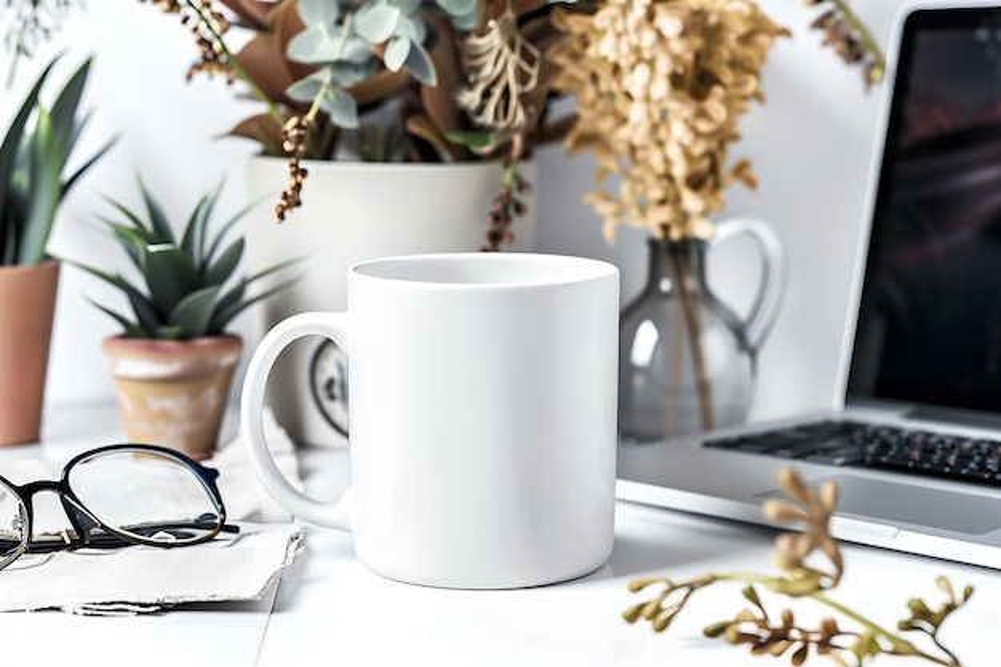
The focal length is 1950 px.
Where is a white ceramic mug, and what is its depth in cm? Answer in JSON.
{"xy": [467, 416], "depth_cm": 57.9}
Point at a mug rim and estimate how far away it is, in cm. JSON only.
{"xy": [437, 263], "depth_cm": 63.6}
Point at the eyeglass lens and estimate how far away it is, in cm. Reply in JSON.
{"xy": [146, 496], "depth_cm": 66.3}
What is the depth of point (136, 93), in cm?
83.3
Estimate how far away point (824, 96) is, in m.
0.850
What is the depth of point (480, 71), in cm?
74.1
